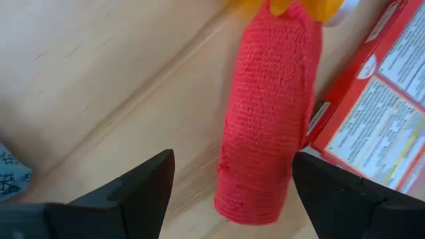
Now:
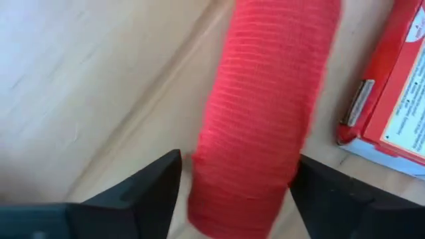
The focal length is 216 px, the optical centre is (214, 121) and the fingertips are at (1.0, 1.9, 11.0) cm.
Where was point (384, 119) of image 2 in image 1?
[329, 134]
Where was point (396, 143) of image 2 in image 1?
[336, 154]
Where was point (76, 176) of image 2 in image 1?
[78, 140]
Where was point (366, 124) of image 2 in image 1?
[316, 136]
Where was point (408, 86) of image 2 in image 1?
[353, 112]
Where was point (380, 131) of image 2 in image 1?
[325, 143]
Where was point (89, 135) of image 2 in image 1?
[95, 109]
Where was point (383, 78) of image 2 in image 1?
[336, 102]
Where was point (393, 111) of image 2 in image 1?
[338, 129]
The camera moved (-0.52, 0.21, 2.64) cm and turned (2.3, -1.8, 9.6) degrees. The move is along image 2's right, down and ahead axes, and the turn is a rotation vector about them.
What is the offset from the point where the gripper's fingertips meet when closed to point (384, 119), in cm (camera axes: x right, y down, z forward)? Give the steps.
In image 1: (329, 134)
Lens distortion: small
Without the rotation = (329, 134) rotated by (-2.3, 1.8, -9.6) degrees = (339, 123)
Shift in x = 339 - 384 = -45 px
Pixels from centre = 339 - 214 = 125 px
Depth = (focal length * move right - pixels from centre * move ahead) / shift = (216 * (-0.52) - 125 * 2.64) / (-45) = (-112.32 - 330) / (-45) = -442.32 / (-45) = 9.8 cm
Right of the camera = (x - centre x) * depth / focal length = (384 - 214) * 9.8 / 216 = 7.7 cm
Down from the camera = (y - centre y) * depth / focal length = (119 - 121) * 9.8 / 216 = -0.1 cm
From the fingertips = (right, down, depth) - fingertips = (7.7, -0.1, 9.8) - (1.0, 1.9, 11.0) = (6.7, -2.0, -1.2) cm
Would the fingertips close on that exact spot? no
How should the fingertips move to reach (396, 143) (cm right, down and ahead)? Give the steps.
In image 1: (336, 154)
Lens distortion: small
Without the rotation = (336, 154) rotated by (-2.3, 1.8, -9.6) degrees = (350, 142)
Shift in x = 350 - 396 = -46 px
Pixels from centre = 350 - 214 = 136 px
Depth = (focal length * move right - pixels from centre * move ahead) / shift = (216 * (-0.52) - 136 * 2.64) / (-46) = (-112.32 - 359.04) / (-46) = -471.36 / (-46) = 10.2 cm
Right of the camera ~ 8.8 cm
Down from the camera ~ 1.0 cm
From the fingertips = (right, down, depth) - fingertips = (8.8, 1.0, 10.2) - (1.0, 1.9, 11.0) = (7.8, -0.9, -0.8) cm
Would the fingertips close on that exact spot? no
